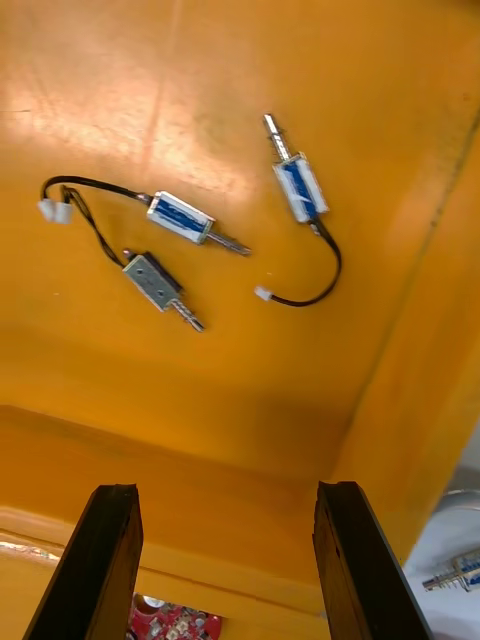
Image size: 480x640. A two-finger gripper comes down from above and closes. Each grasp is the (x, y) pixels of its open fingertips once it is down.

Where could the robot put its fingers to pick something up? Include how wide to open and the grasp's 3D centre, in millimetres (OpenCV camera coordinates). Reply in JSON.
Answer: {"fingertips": [[168, 249], [200, 183]], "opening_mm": 38, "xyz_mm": [-24, -48, 203]}

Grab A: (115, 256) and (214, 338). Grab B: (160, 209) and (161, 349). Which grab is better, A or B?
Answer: A

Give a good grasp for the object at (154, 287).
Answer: [[147, 315], [195, 273]]

